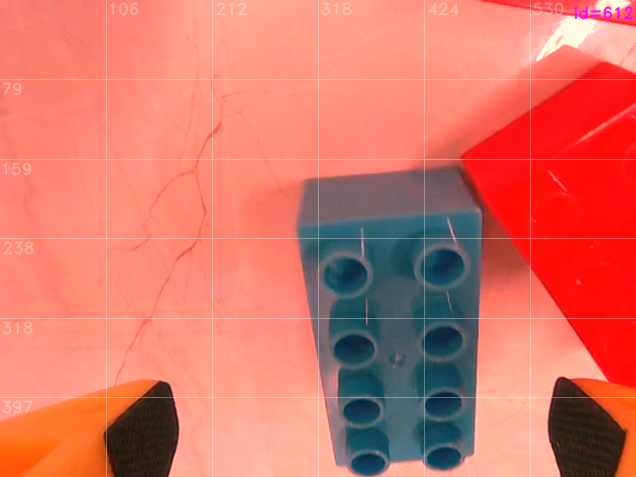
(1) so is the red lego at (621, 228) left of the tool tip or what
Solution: No.
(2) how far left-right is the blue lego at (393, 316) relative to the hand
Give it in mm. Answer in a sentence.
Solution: Laterally, the blue lego at (393, 316) lies away from the gripper tips by 6 mm to the right.
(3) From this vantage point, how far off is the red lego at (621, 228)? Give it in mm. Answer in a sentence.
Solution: The red lego at (621, 228) appears at a camera distance of 85 mm.
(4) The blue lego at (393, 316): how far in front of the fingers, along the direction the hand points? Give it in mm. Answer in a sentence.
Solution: For the fingertips to be even with the blue lego at (393, 316), the arm must advance 8 mm.
